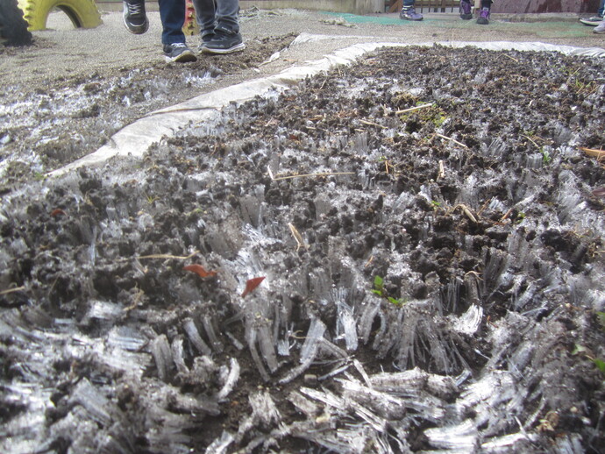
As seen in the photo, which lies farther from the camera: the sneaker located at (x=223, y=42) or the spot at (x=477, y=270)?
sneaker located at (x=223, y=42)
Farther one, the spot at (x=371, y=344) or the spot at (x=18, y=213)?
spot at (x=18, y=213)
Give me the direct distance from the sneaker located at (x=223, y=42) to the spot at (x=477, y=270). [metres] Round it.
2.0
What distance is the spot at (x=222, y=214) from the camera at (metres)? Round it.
1.2
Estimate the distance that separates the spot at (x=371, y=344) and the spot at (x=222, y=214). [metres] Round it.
0.4
